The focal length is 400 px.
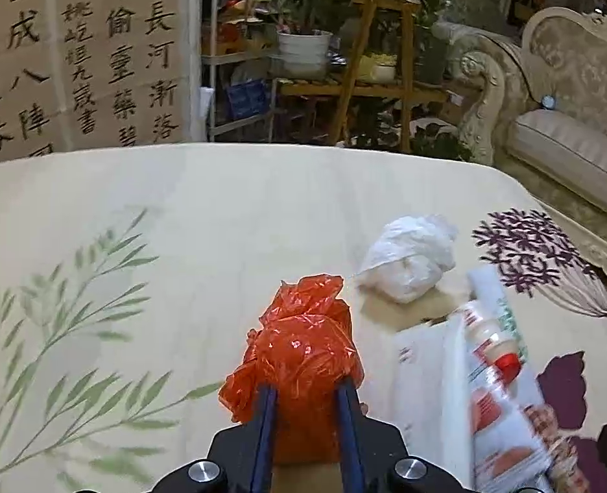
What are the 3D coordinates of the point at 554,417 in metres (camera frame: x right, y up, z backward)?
(0.110, -0.071, -0.136)

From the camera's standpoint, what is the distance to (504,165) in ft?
4.644

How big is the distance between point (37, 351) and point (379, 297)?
0.181 metres

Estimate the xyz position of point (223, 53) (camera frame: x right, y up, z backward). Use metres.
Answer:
(-0.252, 0.623, -1.152)

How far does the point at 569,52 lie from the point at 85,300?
2.215 m

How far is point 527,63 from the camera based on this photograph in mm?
1339

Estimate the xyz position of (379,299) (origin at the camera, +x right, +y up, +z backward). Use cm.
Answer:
(4.1, -2.8, -20.8)

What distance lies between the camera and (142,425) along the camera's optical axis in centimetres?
13.9

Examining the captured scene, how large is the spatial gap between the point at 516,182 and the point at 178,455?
0.370m

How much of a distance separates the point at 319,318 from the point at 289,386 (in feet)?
0.090

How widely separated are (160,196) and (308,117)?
115.0 centimetres

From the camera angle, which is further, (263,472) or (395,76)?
(395,76)

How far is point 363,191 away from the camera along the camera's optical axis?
30.0cm

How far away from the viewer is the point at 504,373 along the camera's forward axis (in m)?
0.149

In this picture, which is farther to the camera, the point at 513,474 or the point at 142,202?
the point at 142,202

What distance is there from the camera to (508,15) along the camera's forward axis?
3636 mm

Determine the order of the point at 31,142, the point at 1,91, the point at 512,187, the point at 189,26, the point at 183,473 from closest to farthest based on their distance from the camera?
the point at 183,473
the point at 512,187
the point at 1,91
the point at 31,142
the point at 189,26

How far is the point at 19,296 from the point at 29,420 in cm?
8.7

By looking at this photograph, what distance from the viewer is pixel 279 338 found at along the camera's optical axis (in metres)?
0.124

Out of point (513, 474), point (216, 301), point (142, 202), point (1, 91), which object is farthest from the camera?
point (1, 91)

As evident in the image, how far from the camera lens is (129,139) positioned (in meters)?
0.880

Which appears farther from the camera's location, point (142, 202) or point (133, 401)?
point (142, 202)

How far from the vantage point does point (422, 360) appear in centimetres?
16.8
